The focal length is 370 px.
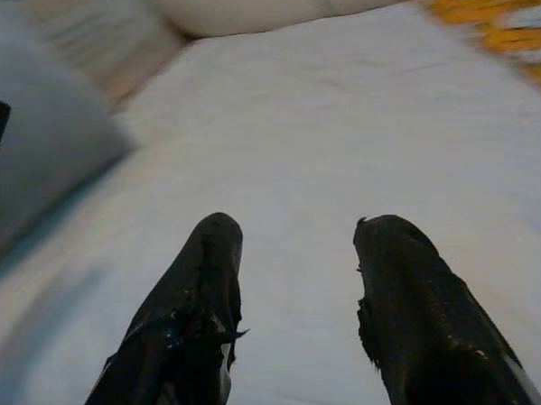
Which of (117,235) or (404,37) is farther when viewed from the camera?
(404,37)

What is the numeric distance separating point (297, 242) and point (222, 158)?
214mm

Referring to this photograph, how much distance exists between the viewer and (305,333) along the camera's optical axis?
284 mm

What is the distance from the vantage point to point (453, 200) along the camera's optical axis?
374 millimetres

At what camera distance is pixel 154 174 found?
516mm

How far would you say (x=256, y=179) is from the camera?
465mm

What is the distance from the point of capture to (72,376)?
288mm

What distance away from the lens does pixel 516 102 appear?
0.508 metres

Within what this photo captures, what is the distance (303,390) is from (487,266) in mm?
183

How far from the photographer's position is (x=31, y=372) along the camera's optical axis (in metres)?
0.295

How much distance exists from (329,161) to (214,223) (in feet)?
1.297

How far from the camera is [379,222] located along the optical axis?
0.302 ft

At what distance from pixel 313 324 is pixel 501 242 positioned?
0.185 metres

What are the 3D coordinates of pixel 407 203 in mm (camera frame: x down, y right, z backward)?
(1, 145, -383)

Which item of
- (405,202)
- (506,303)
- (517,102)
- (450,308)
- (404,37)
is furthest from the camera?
(404,37)

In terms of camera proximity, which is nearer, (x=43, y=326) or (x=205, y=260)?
(x=205, y=260)

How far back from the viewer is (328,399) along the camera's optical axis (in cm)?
25.4

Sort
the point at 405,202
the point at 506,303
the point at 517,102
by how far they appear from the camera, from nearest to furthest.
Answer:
the point at 506,303
the point at 405,202
the point at 517,102

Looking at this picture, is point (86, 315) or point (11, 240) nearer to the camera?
point (86, 315)

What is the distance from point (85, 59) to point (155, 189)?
0.519 m

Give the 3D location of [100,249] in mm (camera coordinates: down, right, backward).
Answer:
(51, -184, -395)

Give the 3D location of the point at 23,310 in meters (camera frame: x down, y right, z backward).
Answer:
(0.101, -0.230, -0.340)

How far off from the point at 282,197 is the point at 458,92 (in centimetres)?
35.7
